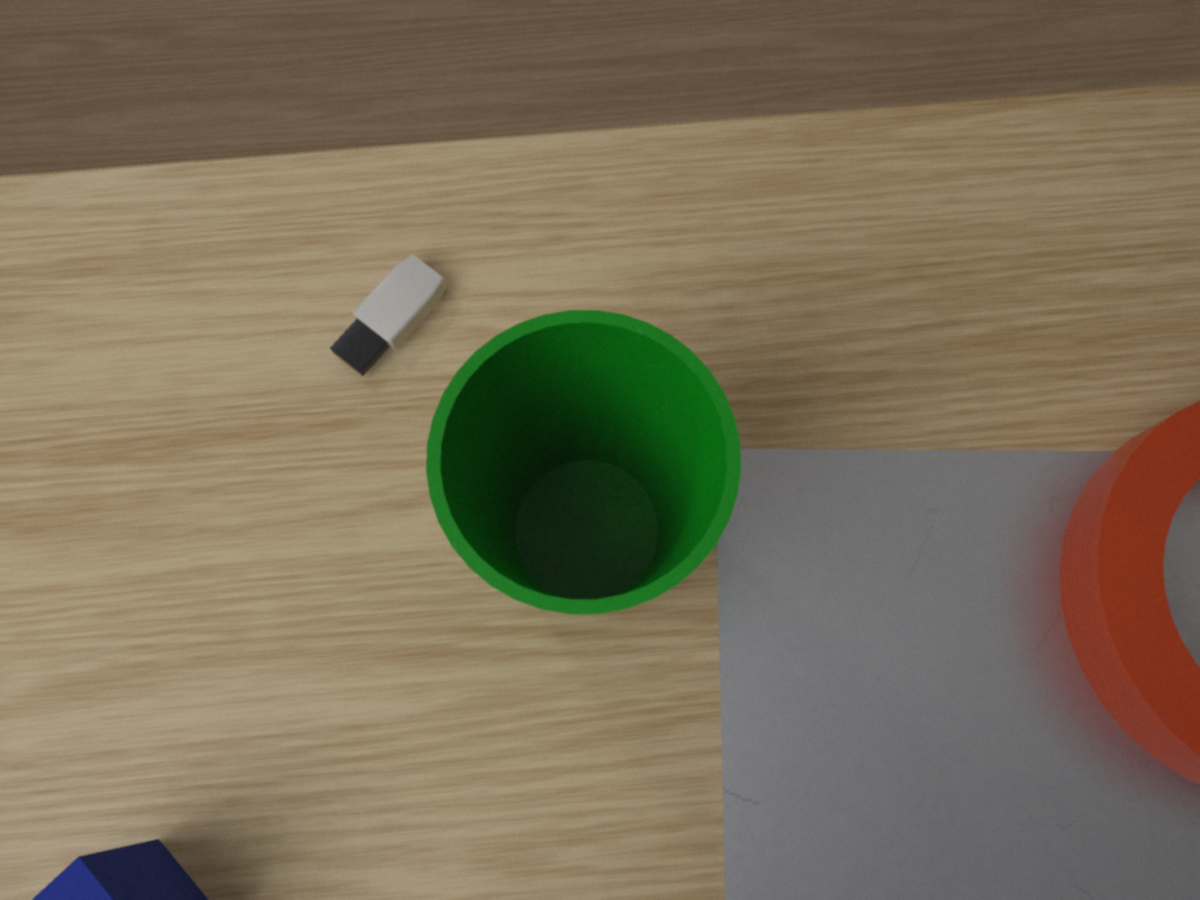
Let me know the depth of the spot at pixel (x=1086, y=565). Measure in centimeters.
28.7
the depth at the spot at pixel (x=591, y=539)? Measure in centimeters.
30.2
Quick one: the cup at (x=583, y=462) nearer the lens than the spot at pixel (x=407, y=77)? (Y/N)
Y.
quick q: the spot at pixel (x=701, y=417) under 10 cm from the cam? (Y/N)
N.
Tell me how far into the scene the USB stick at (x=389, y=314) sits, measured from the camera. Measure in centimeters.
31.5
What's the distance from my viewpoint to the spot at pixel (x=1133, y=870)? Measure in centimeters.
28.3
